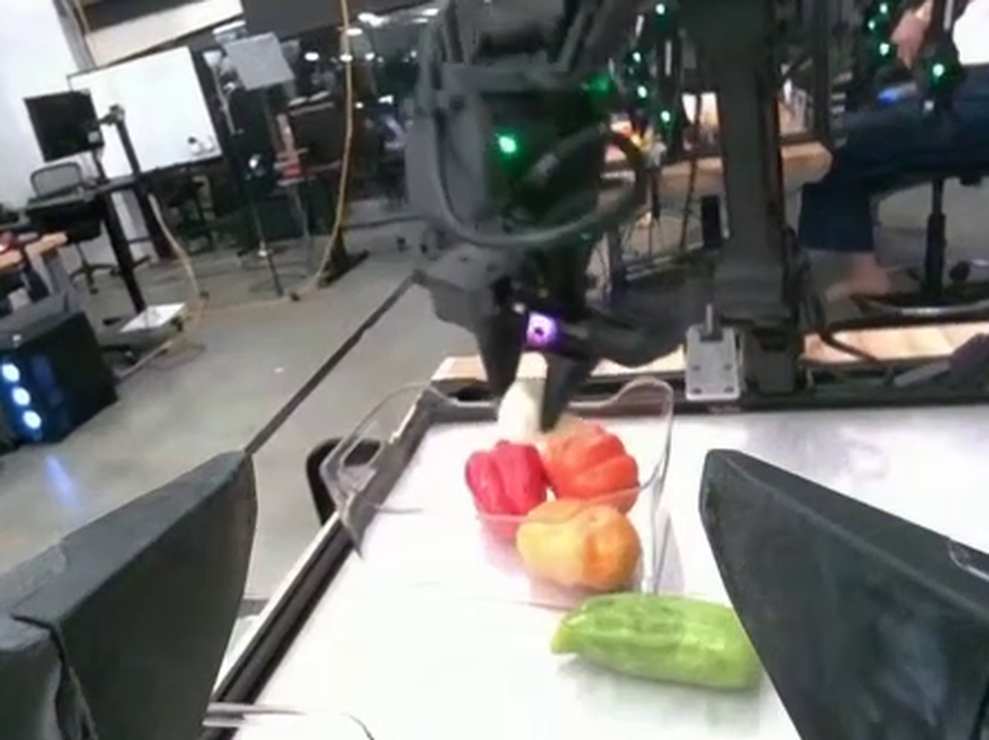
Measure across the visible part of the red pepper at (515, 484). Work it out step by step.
Actual size ≈ 6.2 cm
Edges: (476, 503), (545, 471)
Size in the image = √((545 - 476)² + (503 - 471)²) = 76 px
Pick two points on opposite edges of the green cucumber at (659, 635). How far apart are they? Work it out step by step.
Actual size ≈ 5.0 cm
Edges: (653, 679), (665, 596)
Size in the image = √((665 - 653)² + (679 - 596)²) = 84 px
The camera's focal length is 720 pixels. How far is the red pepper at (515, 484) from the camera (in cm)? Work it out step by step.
Depth = focal length · actual size / size in the image = 720 · 6.2 / 76 = 58.7 cm
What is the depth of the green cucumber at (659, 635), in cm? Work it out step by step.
Depth = focal length · actual size / size in the image = 720 · 5.0 / 84 = 42.9 cm
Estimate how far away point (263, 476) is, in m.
2.530
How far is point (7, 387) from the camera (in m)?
3.164
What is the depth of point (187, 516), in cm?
8.3
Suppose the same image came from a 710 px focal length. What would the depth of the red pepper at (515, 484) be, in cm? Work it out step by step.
Depth = focal length · actual size / size in the image = 710 · 6.2 / 76 = 57.9 cm
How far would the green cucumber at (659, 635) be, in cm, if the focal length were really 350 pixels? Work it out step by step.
Depth = focal length · actual size / size in the image = 350 · 5.0 / 84 = 20.8 cm
